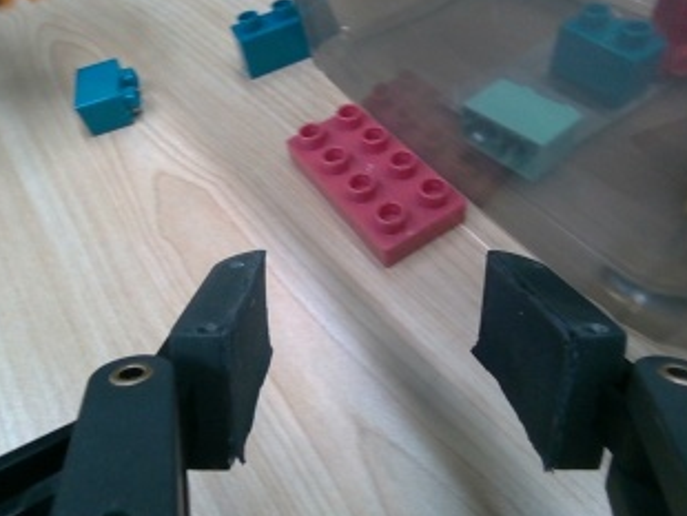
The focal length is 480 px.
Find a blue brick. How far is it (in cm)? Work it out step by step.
Location: (107, 105)
Edges: (74, 106), (138, 86)
Apparent size = sqrt((138 - 74)^2 + (106 - 86)^2) = 67 px
Physical size ≈ 2.7 cm
Depth = focal length * physical size / apparent size = 480 * 2.7 / 67 = 19.3 cm
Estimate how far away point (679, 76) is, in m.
0.076
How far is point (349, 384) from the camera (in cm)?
12.9
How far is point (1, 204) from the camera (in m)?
0.194
